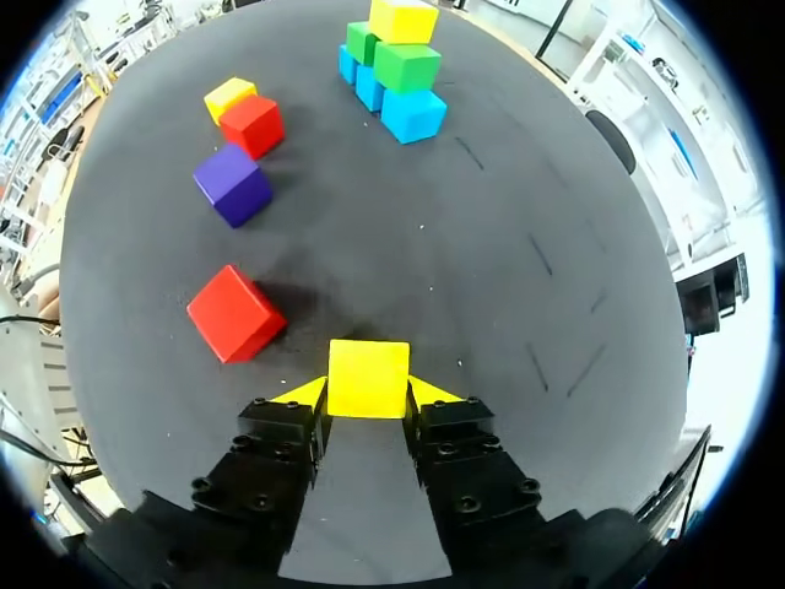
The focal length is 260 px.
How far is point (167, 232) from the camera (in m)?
0.12
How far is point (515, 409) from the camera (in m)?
0.12
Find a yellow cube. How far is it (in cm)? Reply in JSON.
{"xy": [369, 371], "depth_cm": 9.5}
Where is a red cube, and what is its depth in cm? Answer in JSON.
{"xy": [252, 125], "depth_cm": 11.7}
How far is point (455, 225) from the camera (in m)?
0.14
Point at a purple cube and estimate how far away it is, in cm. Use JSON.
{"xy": [229, 178], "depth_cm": 10.5}
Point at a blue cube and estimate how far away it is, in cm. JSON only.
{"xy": [412, 115], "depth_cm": 13.1}
